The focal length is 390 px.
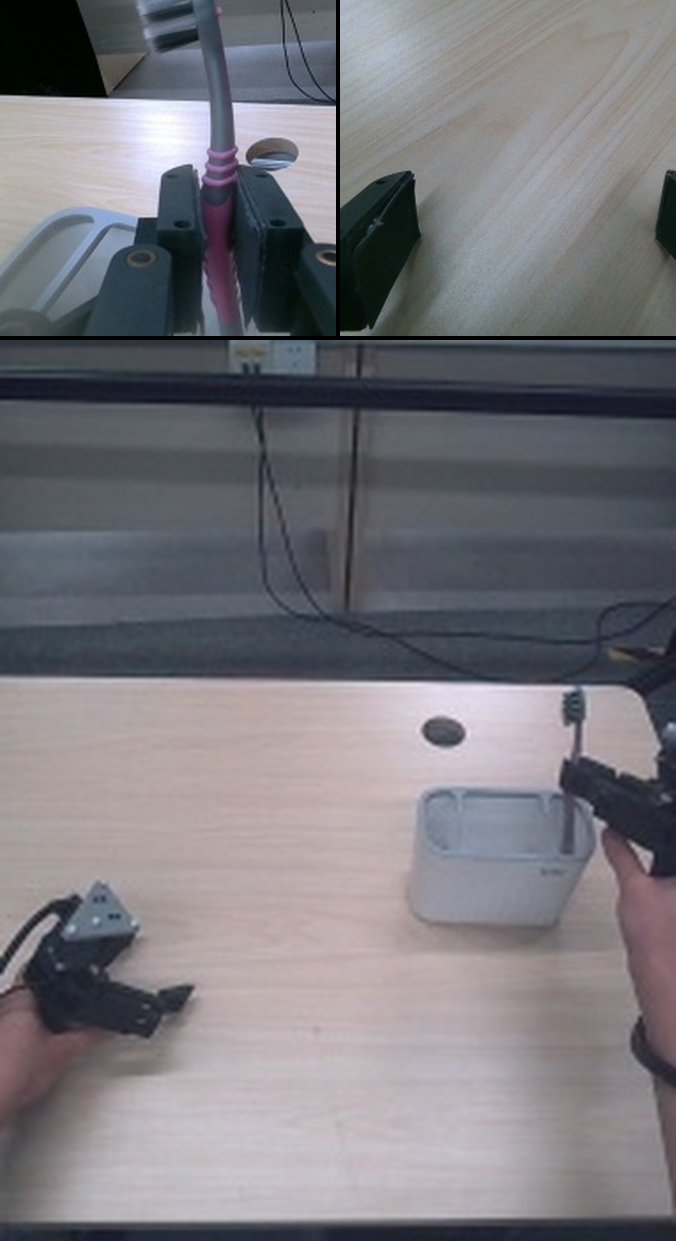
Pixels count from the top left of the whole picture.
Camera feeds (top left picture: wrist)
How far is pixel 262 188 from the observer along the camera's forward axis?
0.091 meters

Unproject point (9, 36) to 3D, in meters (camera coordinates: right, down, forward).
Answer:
(-0.478, -0.399, 1.183)

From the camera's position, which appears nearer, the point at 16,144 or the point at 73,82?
the point at 16,144

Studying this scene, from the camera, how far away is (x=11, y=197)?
0.435 m

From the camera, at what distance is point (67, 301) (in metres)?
0.182

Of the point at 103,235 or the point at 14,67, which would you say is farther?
the point at 14,67

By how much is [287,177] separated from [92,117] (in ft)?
0.942

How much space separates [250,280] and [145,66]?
2137mm

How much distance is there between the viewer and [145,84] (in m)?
2.004

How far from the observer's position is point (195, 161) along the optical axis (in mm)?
391

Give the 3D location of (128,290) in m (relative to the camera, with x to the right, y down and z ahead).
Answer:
(-0.006, 0.020, 0.062)

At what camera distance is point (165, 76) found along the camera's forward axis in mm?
1985

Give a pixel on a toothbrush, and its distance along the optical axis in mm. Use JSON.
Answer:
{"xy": [221, 131], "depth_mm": 94}

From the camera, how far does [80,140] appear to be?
0.486 meters

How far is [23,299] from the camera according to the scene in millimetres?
191

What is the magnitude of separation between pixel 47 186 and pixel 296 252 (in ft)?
1.281

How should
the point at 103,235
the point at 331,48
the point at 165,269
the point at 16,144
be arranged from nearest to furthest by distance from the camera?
the point at 165,269, the point at 103,235, the point at 16,144, the point at 331,48

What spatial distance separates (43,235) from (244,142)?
24.5 cm
